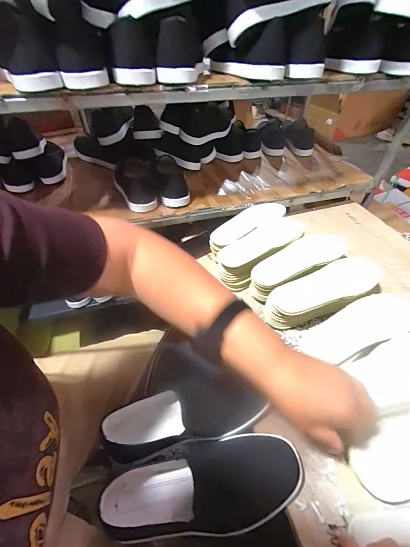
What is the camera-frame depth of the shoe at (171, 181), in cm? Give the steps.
Edge pixels: (167, 155), (175, 208)
True span across the line of sight ≈ 16.2 cm
Span in the image = √((175 − 167)² + (208 − 155)²) = 54 px
Focal length ≈ 260 px
Depth = focal length × true span / span in the image = 260 × 16.2 / 54 = 78.0 cm
